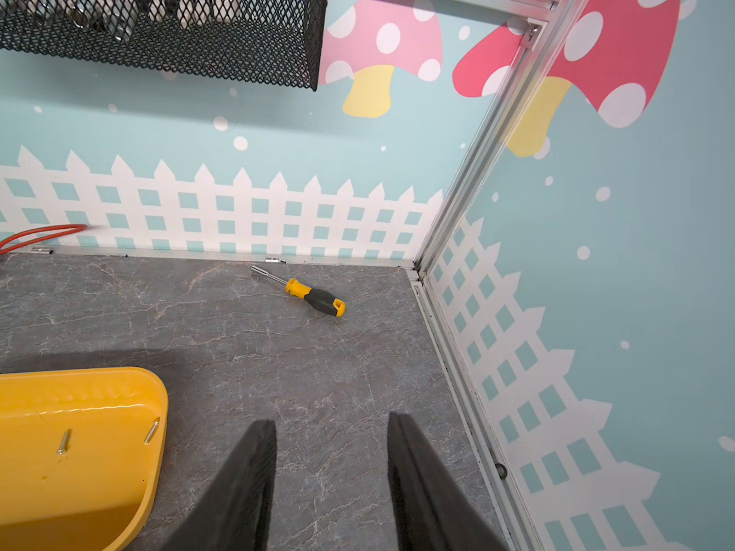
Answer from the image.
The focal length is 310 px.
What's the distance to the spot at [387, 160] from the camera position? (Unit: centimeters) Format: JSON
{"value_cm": 54.8}

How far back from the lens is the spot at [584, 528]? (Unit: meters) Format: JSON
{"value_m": 0.407}

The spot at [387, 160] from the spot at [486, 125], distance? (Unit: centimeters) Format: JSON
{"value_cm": 16.8}

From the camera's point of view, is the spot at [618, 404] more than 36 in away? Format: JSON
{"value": false}

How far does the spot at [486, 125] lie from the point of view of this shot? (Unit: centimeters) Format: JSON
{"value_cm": 53.1}

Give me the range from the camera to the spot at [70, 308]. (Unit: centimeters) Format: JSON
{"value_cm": 41.2}

